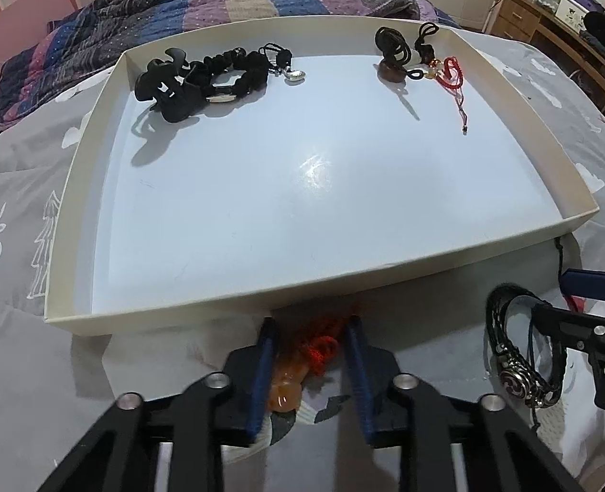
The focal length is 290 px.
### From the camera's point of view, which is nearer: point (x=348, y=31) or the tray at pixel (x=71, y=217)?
tray at pixel (x=71, y=217)

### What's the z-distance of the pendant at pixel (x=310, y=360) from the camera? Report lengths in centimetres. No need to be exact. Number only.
11

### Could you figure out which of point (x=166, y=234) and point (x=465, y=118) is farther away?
point (x=465, y=118)

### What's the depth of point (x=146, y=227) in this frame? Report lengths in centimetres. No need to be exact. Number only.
15

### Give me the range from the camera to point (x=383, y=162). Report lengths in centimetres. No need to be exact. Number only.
17

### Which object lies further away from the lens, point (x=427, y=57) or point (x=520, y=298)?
point (x=427, y=57)

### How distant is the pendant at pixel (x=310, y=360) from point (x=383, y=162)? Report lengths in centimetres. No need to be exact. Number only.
12

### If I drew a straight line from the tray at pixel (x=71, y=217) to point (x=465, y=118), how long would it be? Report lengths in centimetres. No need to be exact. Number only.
28

